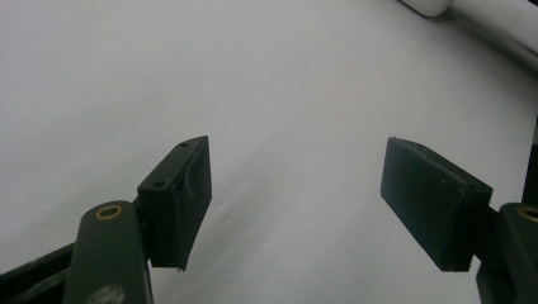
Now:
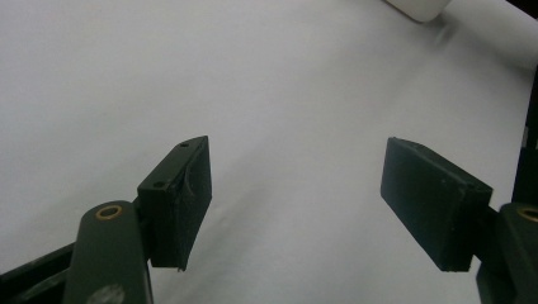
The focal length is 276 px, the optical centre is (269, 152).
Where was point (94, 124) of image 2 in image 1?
[97, 122]
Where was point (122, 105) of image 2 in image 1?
[125, 102]
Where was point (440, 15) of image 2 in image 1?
[449, 10]
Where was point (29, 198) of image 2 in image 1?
[33, 195]
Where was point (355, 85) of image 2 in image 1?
[360, 81]
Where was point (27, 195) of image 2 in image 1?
[30, 192]
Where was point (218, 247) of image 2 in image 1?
[221, 245]
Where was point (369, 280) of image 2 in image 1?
[374, 279]
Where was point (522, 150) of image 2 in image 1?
[532, 146]
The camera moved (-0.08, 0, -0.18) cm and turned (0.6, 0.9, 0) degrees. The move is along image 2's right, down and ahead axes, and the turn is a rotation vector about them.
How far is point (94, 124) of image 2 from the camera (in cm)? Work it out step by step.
Match in image 1: (97, 122)
Lens distortion: small
Without the rotation = (97, 122) rotated by (-0.6, -0.9, 0) degrees = (91, 125)
Parallax in x = 91 - 94 = -3 px, too small to triangulate
Estimated depth ≈ 15.6 cm
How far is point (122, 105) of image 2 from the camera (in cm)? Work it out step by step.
Match in image 1: (125, 102)
Lens distortion: small
Without the rotation = (125, 102) rotated by (-0.6, -0.9, 0) degrees = (120, 105)
Parallax in x = 120 - 122 = -2 px, too small to triangulate
Estimated depth ≈ 16.7 cm
